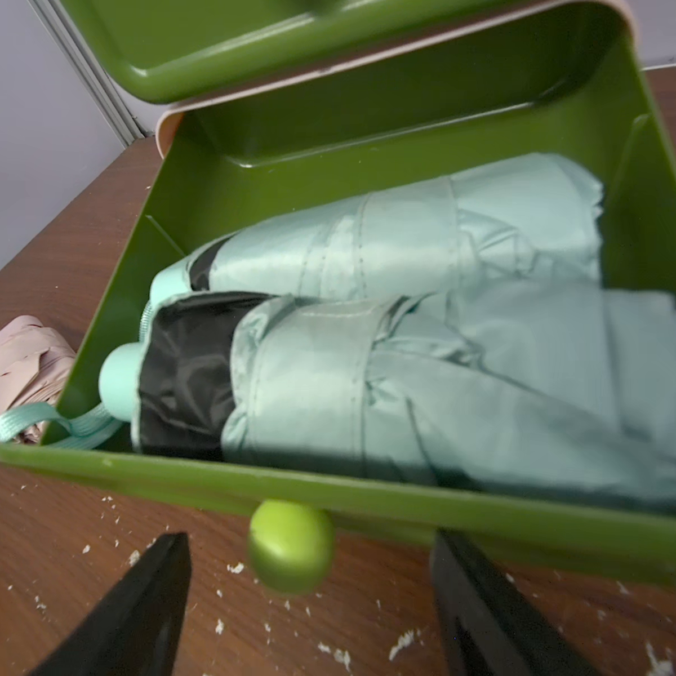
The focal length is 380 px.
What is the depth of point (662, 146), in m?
0.110
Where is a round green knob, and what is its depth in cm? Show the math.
Location: (290, 533)
Opposite edges: (249, 541), (333, 554)
Size in pixels = sqrt((333 - 249)^2 + (554 - 541)^2) = 85 px
Actual size: about 2.2 cm
Distance from the camera = focal length * actual size / size in pixels = 380 * 2.2 / 85 = 9.8 cm
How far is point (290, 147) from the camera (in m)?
0.198
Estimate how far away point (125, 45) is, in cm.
13.8
